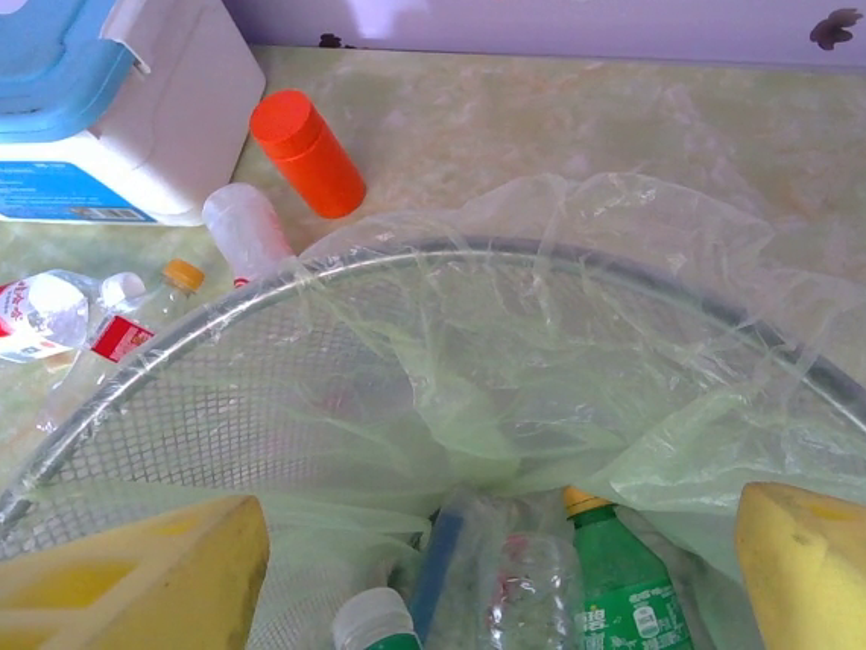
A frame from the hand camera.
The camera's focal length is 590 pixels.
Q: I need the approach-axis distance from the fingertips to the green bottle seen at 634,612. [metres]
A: about 0.139 metres
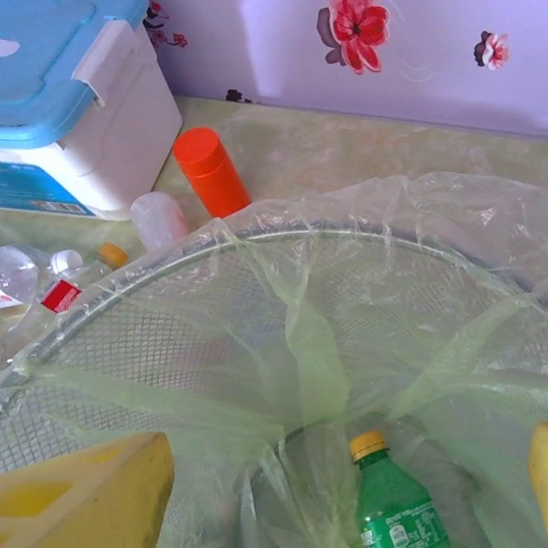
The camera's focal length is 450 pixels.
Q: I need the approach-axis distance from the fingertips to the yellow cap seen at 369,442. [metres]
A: about 0.210 metres
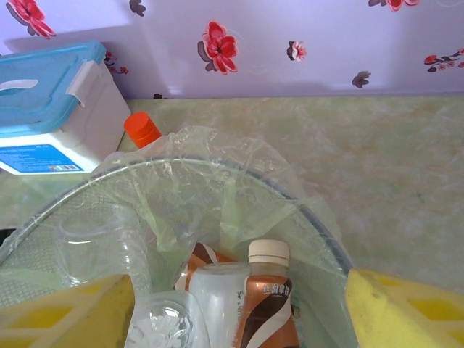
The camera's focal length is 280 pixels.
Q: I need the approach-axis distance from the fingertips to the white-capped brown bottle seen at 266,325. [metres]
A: about 0.060 metres
